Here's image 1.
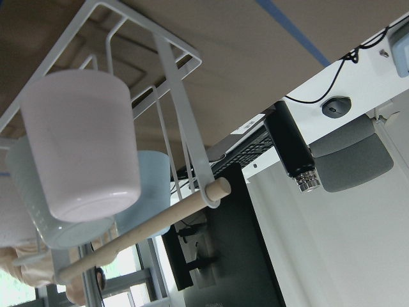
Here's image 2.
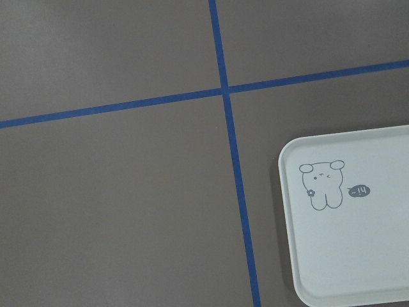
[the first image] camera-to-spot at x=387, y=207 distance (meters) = 2.058
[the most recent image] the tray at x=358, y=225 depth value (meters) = 0.391
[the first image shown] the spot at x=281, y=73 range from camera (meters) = 0.425
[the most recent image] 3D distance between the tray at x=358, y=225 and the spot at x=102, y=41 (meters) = 0.432
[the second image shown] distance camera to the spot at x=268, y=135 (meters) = 0.405
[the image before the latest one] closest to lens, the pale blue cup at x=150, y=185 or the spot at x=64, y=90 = spot at x=64, y=90
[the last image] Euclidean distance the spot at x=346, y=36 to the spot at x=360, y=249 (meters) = 0.288
